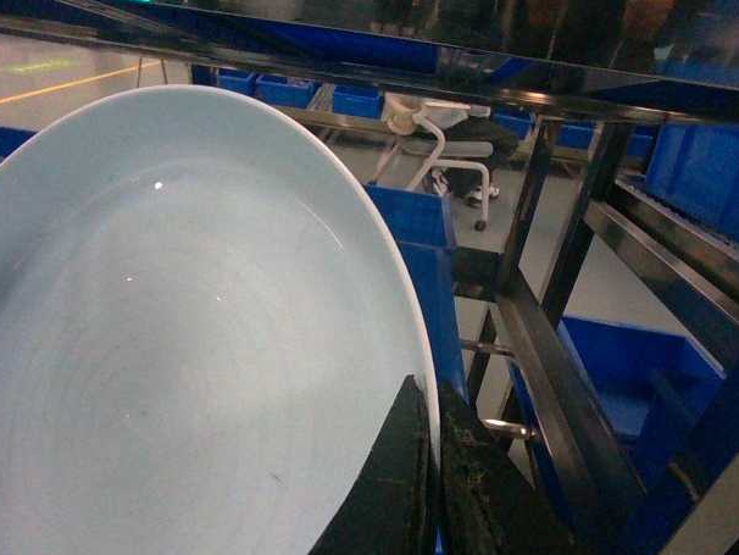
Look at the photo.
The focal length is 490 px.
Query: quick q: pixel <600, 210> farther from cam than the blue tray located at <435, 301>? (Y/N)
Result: Y
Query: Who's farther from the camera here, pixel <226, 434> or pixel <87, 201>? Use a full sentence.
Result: Checking pixel <226, 434> against pixel <87, 201>, the farther from the camera turns out to be pixel <87, 201>.
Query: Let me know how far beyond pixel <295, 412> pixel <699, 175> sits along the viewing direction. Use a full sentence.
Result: Relative to the camera, pixel <699, 175> is deeper than pixel <295, 412> by 70 cm.
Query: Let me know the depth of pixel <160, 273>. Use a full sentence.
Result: Along the camera's viewing axis, pixel <160, 273> is 14 cm out.
